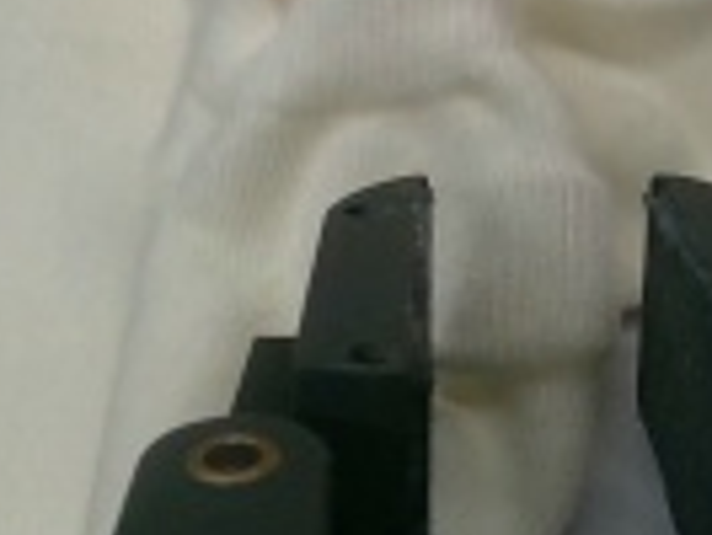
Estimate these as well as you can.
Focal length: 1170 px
How far is the ribbed cuff located at (495,238) from me, looking through this camera?
9.6 cm.

Depth of the spot at pixel (179,147) from the viewer?
12.5 cm.

Could you estimate how far the spot at pixel (543,516) is from the camera?
9.6 cm.

